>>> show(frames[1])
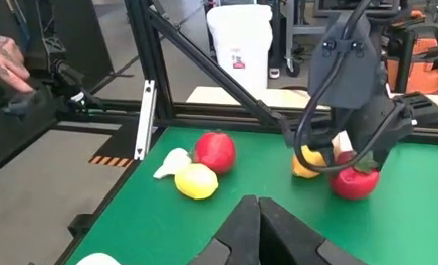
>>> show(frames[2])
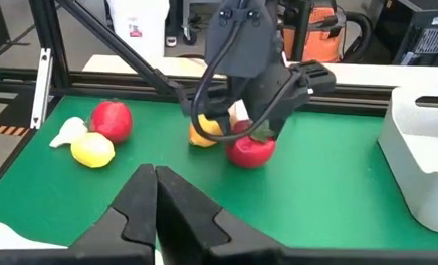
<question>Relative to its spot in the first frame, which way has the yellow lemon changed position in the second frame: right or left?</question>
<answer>left</answer>
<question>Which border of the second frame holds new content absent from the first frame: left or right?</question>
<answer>right</answer>
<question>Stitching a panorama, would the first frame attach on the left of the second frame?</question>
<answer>yes</answer>
